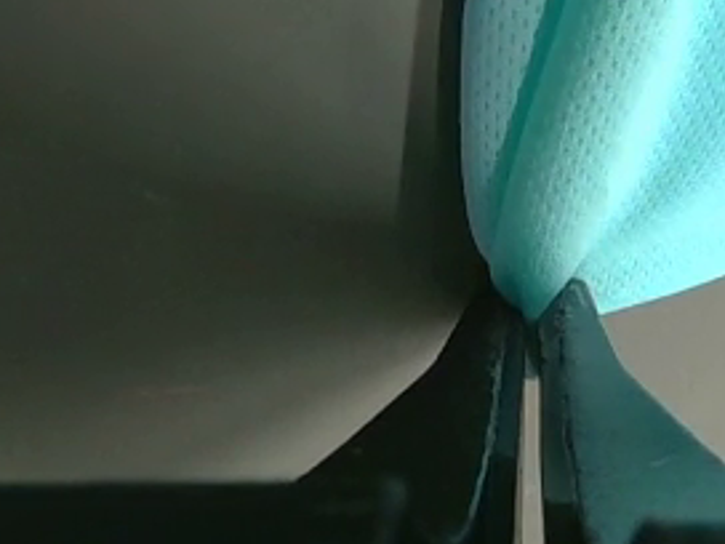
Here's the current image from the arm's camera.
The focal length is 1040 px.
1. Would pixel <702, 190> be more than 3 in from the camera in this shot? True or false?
true
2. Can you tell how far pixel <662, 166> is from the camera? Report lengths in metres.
0.131
